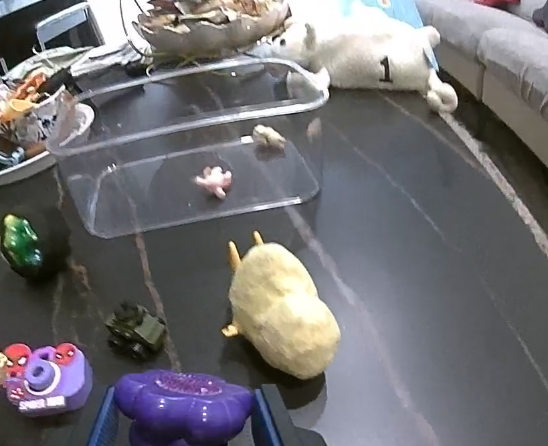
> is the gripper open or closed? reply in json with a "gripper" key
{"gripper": "closed on an object"}
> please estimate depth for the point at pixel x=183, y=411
94 mm
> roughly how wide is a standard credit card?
a standard credit card is about 8.6 cm wide.
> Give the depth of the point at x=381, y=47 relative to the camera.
562 mm
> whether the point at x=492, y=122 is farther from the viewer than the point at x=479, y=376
yep
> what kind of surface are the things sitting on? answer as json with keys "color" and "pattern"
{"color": "black", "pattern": "marble-like veins"}
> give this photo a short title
toys on a dark table
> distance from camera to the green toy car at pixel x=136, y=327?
236 mm
